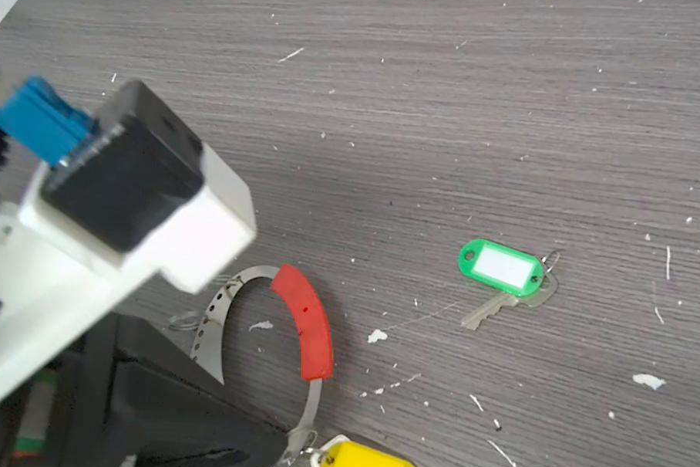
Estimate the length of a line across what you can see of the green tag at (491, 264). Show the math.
Physical size ≈ 4.8 cm
Opposite edges: (459, 254), (542, 282)
Size in the image = √((542 − 459)² + (282 − 254)²) = 88 px
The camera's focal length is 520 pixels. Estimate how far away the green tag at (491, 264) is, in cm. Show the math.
Depth = focal length × physical size ÷ size in the image = 520 × 4.8 ÷ 88 = 28.4 cm
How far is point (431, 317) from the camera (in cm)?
28.0
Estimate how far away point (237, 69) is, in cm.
42.7
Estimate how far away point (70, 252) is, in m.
0.131
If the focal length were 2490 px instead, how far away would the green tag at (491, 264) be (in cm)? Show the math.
Depth = focal length × physical size ÷ size in the image = 2490 × 4.8 ÷ 88 = 135.8 cm
